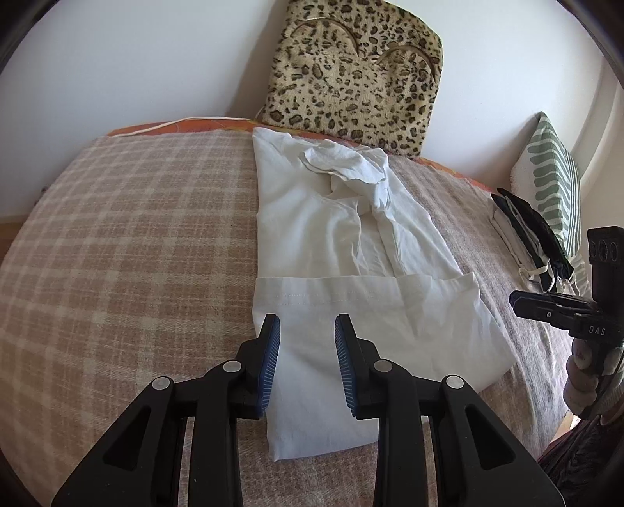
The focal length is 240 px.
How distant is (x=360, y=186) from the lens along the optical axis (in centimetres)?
24.3

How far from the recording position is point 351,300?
16.9 centimetres

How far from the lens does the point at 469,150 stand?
0.532 m

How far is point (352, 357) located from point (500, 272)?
0.326 metres

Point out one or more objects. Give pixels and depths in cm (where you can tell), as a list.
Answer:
- green-patterned pillow (554, 171)
- shirt (335, 280): 17.4 cm
- leopard-print cushion (351, 70): 35.0 cm

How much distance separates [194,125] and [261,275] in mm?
349

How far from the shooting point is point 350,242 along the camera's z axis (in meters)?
0.211

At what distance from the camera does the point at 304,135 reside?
1.285 ft

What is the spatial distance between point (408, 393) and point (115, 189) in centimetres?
32.2

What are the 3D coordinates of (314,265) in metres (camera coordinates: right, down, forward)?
(0.006, 0.005, 0.193)

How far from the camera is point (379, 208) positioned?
0.242m

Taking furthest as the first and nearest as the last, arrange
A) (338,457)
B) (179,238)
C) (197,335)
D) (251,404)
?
(179,238), (197,335), (338,457), (251,404)

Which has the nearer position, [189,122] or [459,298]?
[459,298]

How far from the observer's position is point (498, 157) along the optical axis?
0.560 meters

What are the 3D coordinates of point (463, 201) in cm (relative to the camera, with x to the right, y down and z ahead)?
(29.4, -10.8, 37.6)

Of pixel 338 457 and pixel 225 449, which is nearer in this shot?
pixel 225 449

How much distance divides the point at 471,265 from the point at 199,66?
596 millimetres

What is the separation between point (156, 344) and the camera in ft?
0.416
